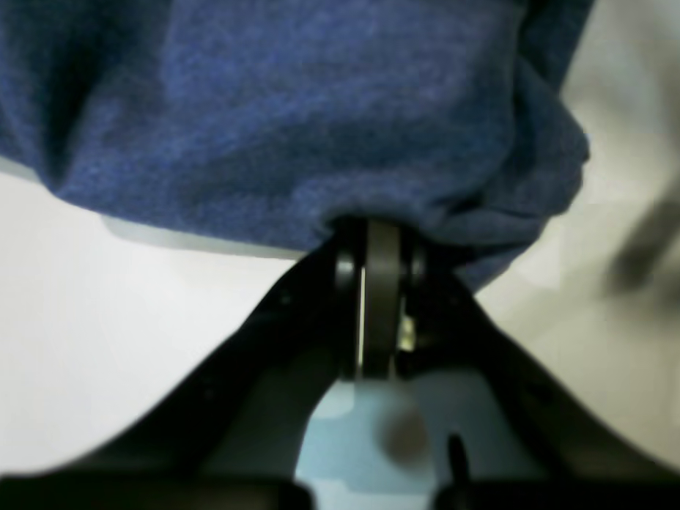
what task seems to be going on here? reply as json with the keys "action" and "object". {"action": "gripping or moving", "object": "blue cloth"}
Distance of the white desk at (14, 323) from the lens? That's 5.3 in.
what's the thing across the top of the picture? a piece of blue fabric
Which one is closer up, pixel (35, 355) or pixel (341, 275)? Pixel (341, 275) is closest.
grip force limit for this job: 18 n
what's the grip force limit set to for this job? the grip force limit is set to 18 n.
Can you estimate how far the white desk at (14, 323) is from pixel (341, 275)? I get 4.5 in.
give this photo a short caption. gripper at the edge of a blue cloth
